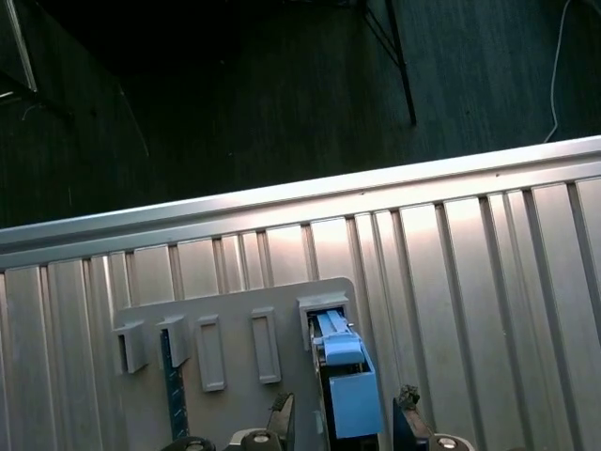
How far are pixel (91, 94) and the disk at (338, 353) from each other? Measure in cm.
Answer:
Straight line: 128.6 cm.
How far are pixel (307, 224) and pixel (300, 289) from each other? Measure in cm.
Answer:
Straight line: 5.7 cm.
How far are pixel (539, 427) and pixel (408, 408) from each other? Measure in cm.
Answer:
Straight line: 29.1 cm.
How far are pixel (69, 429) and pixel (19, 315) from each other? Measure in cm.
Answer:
Straight line: 10.8 cm.
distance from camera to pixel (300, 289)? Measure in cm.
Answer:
Roughly 31.3 cm.
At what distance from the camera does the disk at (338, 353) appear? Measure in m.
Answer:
I'd estimate 0.177 m.
